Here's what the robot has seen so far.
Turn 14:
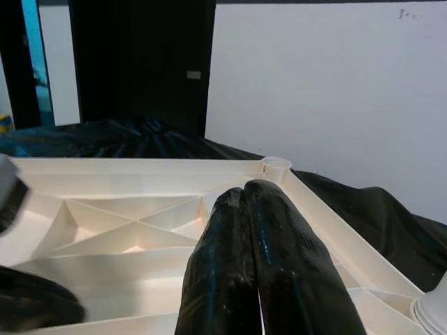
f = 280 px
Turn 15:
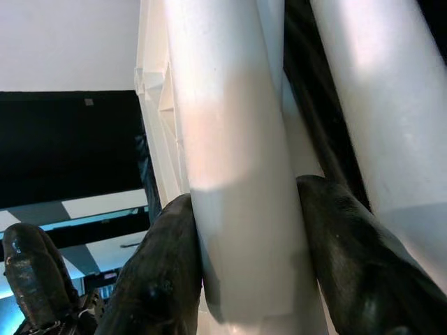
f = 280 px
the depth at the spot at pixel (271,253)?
74 mm
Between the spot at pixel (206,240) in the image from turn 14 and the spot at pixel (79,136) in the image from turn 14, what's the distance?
864 mm
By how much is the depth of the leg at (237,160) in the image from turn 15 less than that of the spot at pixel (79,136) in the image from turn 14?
744 mm
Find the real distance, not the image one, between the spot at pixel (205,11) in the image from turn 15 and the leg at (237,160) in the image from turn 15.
46 mm
